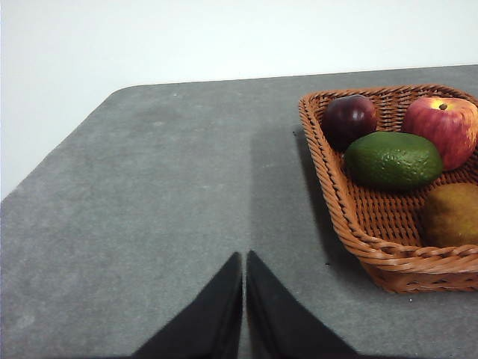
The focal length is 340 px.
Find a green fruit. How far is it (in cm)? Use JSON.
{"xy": [396, 161], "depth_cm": 29.9}
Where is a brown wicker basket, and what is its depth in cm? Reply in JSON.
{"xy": [376, 222], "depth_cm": 29.4}
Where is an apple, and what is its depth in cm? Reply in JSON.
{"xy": [447, 121], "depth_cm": 31.8}
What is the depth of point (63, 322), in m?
0.240
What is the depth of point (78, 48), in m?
0.667
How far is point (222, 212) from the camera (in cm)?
33.6
